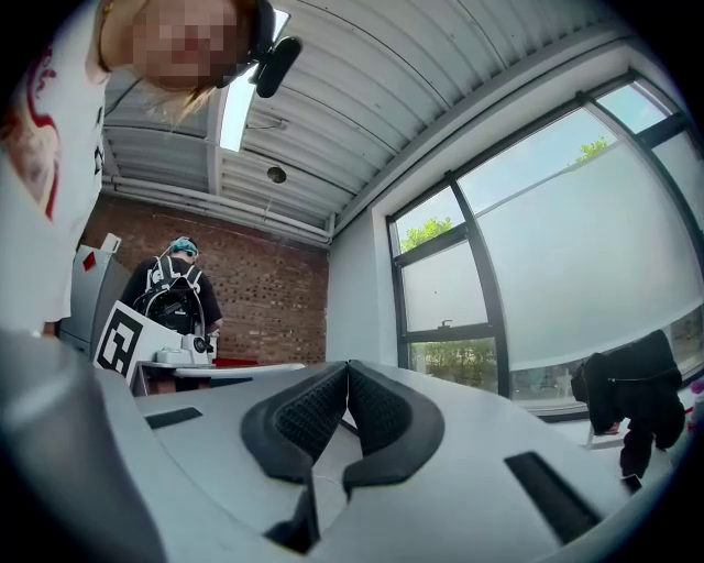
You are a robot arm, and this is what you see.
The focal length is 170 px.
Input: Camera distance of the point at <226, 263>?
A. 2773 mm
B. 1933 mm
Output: B. 1933 mm
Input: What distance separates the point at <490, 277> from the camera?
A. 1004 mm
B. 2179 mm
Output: A. 1004 mm
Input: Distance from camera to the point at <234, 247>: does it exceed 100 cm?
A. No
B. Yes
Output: B. Yes
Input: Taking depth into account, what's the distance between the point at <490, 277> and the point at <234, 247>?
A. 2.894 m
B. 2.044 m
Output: A. 2.894 m
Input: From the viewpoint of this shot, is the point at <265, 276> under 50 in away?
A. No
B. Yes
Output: A. No
